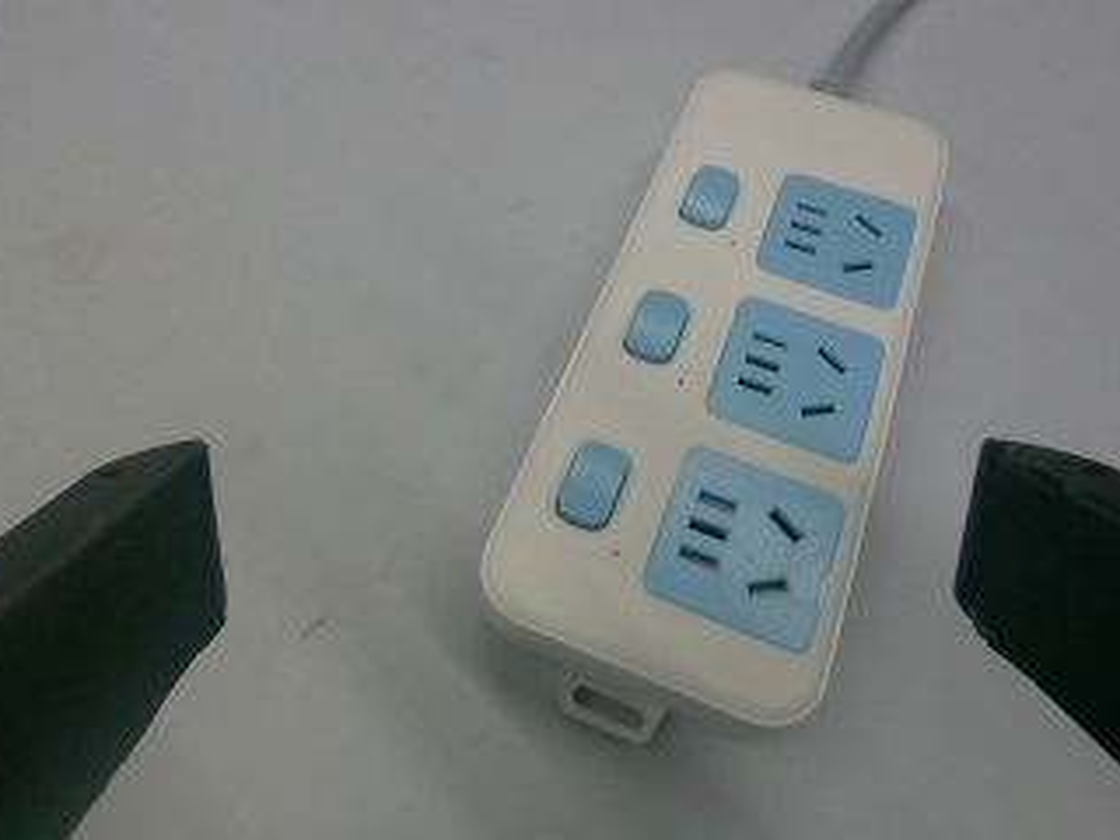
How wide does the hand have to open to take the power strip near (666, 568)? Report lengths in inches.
2.7

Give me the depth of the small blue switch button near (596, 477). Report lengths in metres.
0.157

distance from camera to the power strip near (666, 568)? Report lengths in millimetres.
150

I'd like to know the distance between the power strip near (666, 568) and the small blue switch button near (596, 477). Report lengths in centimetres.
2.3

